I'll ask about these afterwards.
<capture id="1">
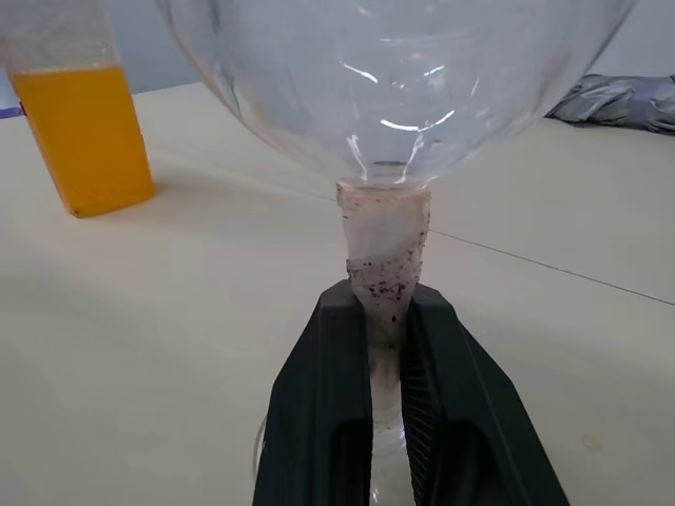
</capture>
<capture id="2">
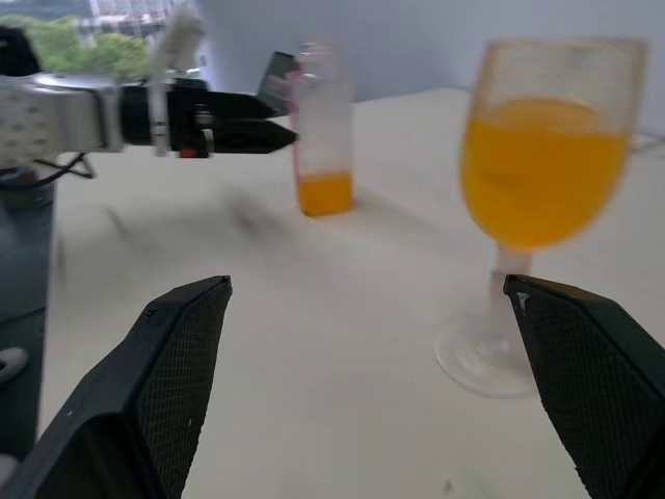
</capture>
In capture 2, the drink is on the right.
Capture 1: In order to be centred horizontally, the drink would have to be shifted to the right.
